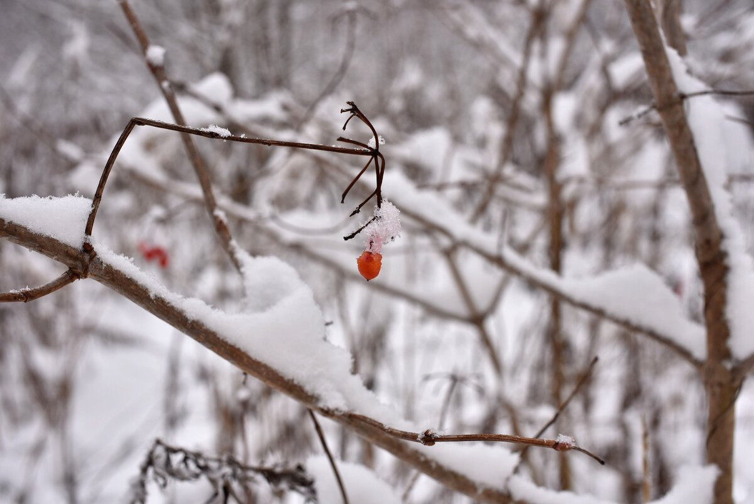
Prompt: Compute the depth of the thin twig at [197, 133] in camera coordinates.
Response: 22 centimetres

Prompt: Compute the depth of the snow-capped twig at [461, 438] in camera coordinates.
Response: 24 centimetres

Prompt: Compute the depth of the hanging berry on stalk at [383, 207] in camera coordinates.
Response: 24 centimetres

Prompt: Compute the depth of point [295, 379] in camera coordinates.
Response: 29 centimetres

